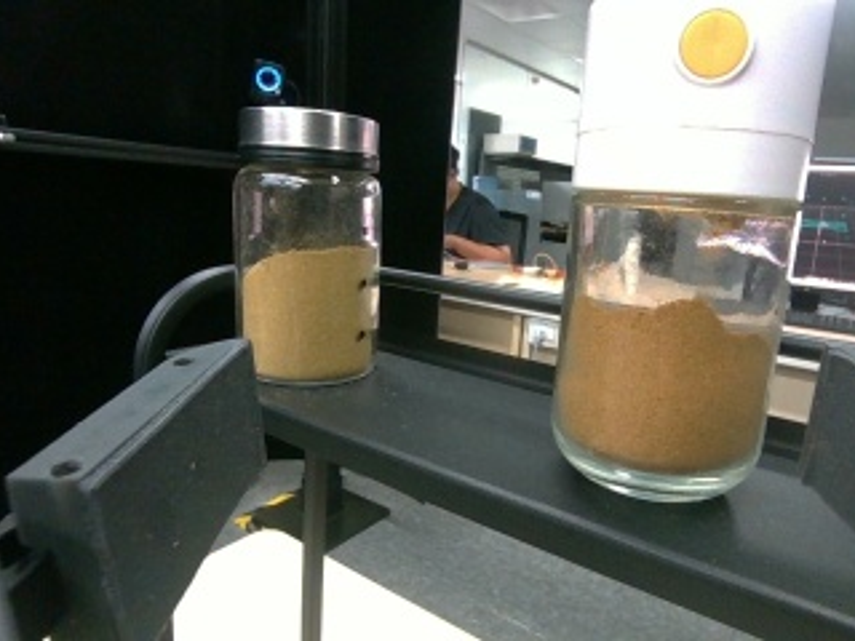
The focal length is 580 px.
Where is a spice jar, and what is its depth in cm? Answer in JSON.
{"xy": [308, 190], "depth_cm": 21.3}
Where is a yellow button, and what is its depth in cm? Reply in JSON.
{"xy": [714, 38], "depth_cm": 13.4}
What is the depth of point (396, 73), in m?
1.290
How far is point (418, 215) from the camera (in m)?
1.338
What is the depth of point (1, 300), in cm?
95.5
